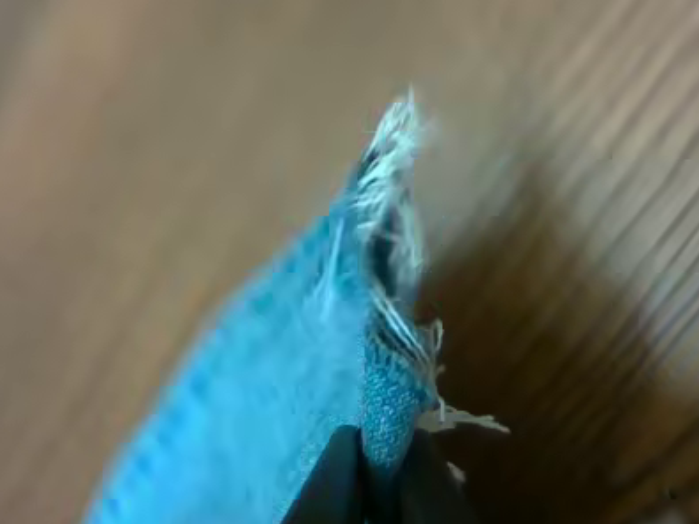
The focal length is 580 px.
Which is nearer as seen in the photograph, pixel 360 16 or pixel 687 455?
pixel 687 455

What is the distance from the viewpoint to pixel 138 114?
292 millimetres

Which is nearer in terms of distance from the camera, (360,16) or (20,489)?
(360,16)

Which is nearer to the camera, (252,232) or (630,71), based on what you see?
(630,71)

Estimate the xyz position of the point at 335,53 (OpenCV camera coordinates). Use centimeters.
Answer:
(-0.6, -8.7, 23.8)

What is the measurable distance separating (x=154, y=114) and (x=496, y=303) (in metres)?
0.191

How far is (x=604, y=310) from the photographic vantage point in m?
0.187

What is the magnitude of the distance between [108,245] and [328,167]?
133mm

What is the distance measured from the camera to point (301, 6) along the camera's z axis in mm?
247

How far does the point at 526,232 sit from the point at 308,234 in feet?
0.287

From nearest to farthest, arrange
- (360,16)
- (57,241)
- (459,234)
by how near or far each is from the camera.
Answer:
(459,234)
(360,16)
(57,241)

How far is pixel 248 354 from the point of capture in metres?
0.241

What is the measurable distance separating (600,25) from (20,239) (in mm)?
316

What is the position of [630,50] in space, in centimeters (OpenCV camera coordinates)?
(9.4, -7.1, 18.4)

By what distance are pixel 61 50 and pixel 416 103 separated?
8.58 inches

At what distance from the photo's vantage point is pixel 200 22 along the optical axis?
0.273 meters

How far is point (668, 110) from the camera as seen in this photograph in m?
0.179

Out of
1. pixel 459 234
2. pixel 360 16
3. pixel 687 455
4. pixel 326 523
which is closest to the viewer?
pixel 326 523

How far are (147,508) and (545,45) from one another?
263 millimetres

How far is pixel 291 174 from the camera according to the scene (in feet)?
0.812

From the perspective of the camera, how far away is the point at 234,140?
0.263 m

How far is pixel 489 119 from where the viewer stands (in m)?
0.207

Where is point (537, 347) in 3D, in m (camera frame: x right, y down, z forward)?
(0.066, 0.030, 0.197)
